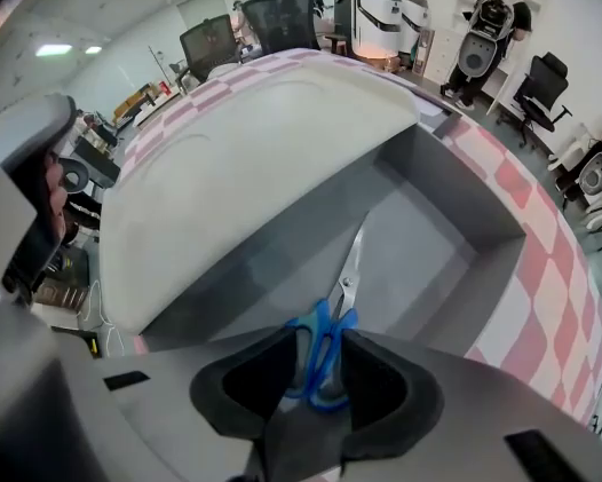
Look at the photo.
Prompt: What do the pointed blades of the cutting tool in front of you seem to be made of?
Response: Shiny metal

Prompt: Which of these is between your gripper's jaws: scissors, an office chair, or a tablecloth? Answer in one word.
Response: Scissors

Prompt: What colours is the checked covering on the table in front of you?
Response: Pink and white

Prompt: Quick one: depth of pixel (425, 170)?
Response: ~0.124m.

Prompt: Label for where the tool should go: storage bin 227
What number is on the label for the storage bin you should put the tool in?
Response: Bin 227

